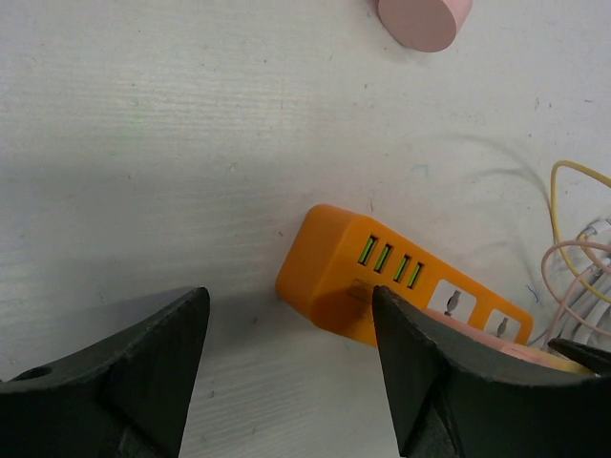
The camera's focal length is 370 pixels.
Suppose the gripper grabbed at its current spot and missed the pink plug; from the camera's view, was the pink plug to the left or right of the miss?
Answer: right
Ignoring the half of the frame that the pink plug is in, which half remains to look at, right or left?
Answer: left
